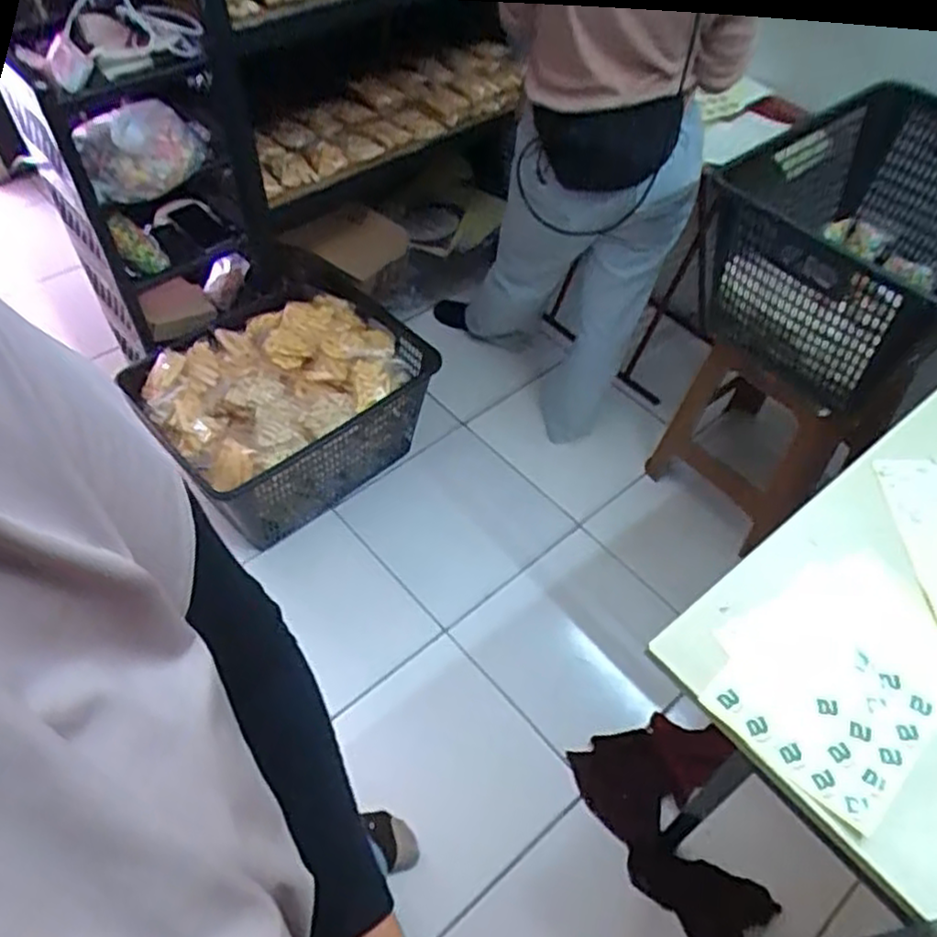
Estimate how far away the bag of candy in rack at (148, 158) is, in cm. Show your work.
Edge pixels: (87, 176), (203, 127)
True size ≈ 20.5 cm
Size in pixels = √((203 - 87)² + (176 - 127)²) = 126 px
Focal length ≈ 740 px
Depth = focal length · true size / size in pixels = 740 · 20.5 / 126 = 120.4 cm
